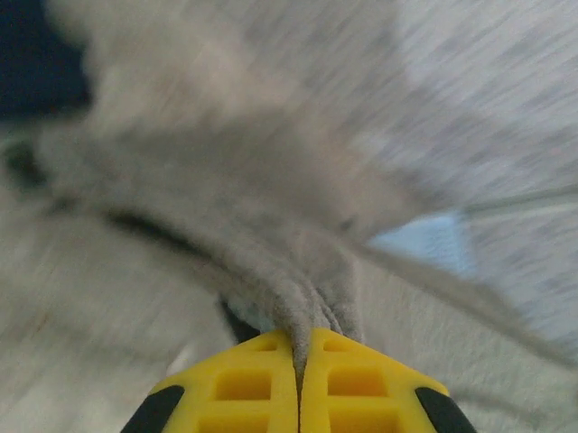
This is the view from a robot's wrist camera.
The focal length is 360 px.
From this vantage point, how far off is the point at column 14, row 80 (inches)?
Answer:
About 11.0 in.
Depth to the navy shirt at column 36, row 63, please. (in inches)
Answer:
11.5 in or so.
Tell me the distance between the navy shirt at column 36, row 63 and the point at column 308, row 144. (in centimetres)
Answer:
Looks like 36.6 cm.
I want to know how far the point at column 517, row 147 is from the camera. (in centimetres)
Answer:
It's 63.7 cm away.
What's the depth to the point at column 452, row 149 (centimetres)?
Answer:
I'd say 66.7 cm.
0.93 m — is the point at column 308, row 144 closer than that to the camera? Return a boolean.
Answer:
True
